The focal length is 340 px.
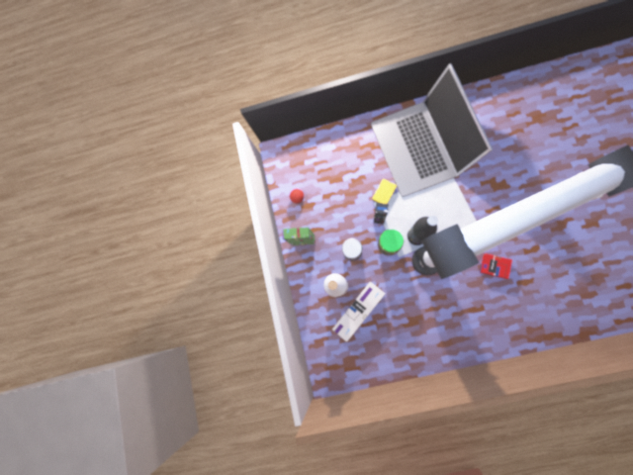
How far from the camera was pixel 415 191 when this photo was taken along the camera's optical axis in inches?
52.72

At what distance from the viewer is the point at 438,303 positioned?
1.28 m

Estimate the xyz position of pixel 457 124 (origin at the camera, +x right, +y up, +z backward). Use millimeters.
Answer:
(515, 414, -1239)

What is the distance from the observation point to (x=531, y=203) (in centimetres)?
74.0

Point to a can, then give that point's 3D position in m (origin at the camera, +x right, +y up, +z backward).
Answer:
(352, 249), at (0.132, -0.045, -1.238)

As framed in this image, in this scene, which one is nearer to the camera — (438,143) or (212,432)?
(438,143)

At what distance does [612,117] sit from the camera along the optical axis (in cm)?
130.0

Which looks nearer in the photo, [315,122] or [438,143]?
[438,143]

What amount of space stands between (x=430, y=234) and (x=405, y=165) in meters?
0.37

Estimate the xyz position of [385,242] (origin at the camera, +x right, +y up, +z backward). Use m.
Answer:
(0.245, -0.019, -1.211)

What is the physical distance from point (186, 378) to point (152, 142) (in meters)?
1.65

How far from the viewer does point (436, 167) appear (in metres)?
1.34

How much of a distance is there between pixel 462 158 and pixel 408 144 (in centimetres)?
21.5

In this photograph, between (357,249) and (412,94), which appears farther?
(412,94)

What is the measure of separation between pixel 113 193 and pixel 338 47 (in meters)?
1.92

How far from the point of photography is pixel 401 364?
4.135 feet

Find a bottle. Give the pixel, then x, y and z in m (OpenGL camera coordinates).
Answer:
[334, 285], at (0.056, -0.147, -1.037)

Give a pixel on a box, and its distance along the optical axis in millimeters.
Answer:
[299, 236], 1199 millimeters

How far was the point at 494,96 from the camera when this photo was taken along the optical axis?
137.1cm

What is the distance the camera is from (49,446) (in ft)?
5.08
